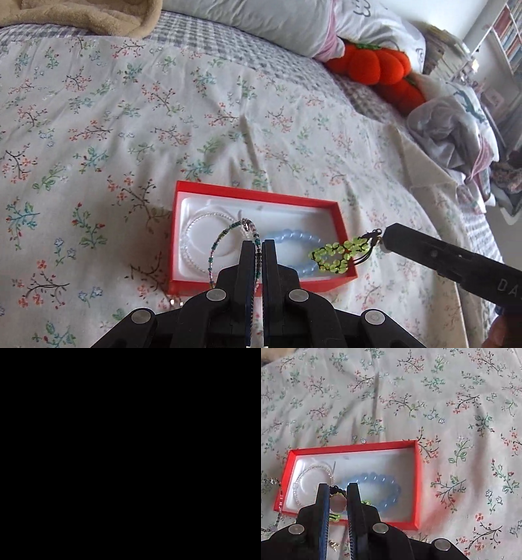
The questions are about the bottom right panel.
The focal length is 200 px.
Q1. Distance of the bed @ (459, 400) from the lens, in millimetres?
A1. Approx. 308 millimetres.

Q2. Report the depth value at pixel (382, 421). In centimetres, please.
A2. Approx. 31.7 centimetres.

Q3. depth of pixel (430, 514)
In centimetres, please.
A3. Approx. 24.0 centimetres.

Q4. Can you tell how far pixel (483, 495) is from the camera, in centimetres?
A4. Approx. 23.1 centimetres.

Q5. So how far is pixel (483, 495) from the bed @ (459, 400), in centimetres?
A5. Approx. 15.4 centimetres.

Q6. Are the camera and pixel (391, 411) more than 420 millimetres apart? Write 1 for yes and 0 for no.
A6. 0

